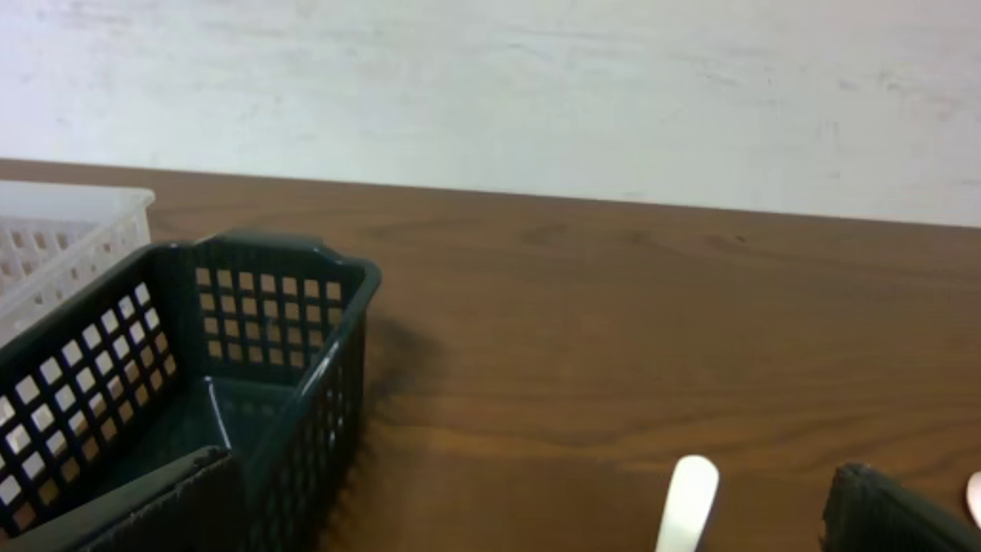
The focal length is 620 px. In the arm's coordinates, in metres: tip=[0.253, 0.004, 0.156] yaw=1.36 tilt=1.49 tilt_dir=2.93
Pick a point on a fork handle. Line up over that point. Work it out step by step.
Fork handle: at (679, 533)
Going straight down, the gripper lands: below the picture
Gap right in the picture ≈ 0.071 m
Gap up in the picture ≈ 0.129 m
Picture right, in the arm's axes = (cos(yaw), sin(yaw)) = (cos(1.36), sin(1.36)) = (0.209, 0.978)
Picture up, in the arm's axes = (-sin(yaw), cos(yaw)) = (-0.978, 0.209)
Move = gap right * picture right + gap up * picture up = 0.071 * (0.209, 0.978) + 0.129 * (-0.978, 0.209) = (-0.111, 0.096) m
Target = tip + move = (0.253, 0.004) + (-0.111, 0.096) = (0.142, 0.100) m
Distance to move = sqrt((-0.111)^2 + 0.096^2) = 0.147 m
Lined up to begin with (within 0.02 m)? 0.147 >= 0.02, so no
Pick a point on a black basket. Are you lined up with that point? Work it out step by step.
Black basket: at (137, 414)
Going straight down, the gripper lands: below the picture
Gap right in the picture ≈ -0.199 m
Gap up in the picture ≈ 0.172 m
Picture right, in the arm's axes = (cos(yaw), sin(yaw)) = (cos(1.36), sin(1.36)) = (0.209, 0.978)
Picture up, in the arm's axes = (-sin(yaw), cos(yaw)) = (-0.978, 0.209)
Move = gap right * picture right + gap up * picture up = -0.199 * (0.209, 0.978) + 0.172 * (-0.978, 0.209) = (-0.210, -0.159) m
Target = tip + move = (0.253, 0.004) + (-0.210, -0.159) = (0.043, -0.155) m
Distance to move = sqrt((-0.210)^2 + (-0.159)^2) = 0.263 m
Lined up (within 0.02 m)? 0.263 >= 0.02, so no
